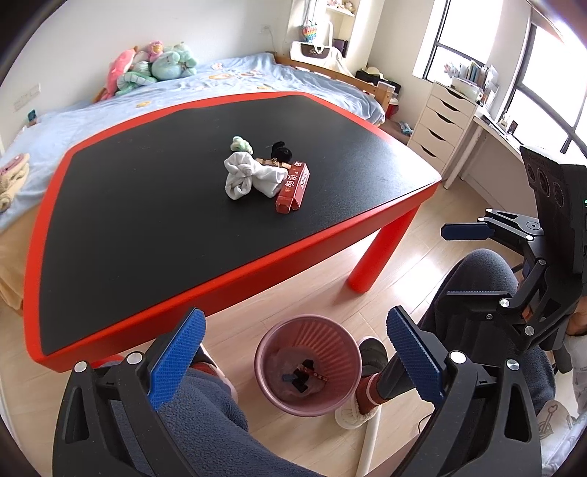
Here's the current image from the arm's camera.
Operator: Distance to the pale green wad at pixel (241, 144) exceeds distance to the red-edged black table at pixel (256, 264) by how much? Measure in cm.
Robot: 9.3 cm.
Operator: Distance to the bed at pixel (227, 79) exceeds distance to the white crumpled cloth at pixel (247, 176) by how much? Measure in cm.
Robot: 65.6 cm.
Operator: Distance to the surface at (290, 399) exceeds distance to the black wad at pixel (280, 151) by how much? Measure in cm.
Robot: 19.5 cm.
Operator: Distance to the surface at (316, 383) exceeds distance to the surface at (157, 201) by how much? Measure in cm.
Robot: 28.9 cm.
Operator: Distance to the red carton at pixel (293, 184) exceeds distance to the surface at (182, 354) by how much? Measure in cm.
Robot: 16.9 cm.
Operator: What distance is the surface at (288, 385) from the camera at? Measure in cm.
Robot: 51.1 cm.
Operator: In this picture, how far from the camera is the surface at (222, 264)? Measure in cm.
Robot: 19.1 cm.
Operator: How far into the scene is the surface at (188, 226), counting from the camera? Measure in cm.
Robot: 21.0 cm.
